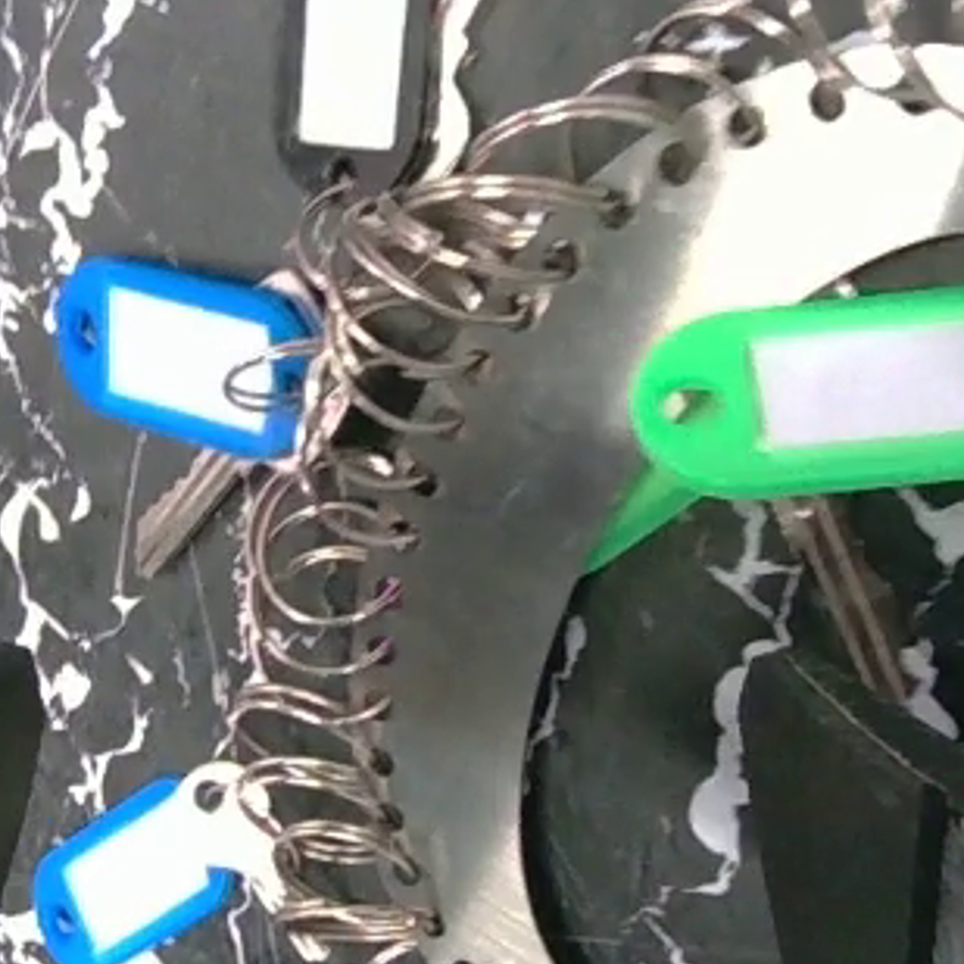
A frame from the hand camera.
Is the 0.9 centimeters finger gap too small to fit the small blue tag at (182, 344)? Yes or no?
yes

Keeping the camera still, which direction would the small blue tag at (182, 344) have to move to be centred left-to-right in the image? Answer left or right.
right

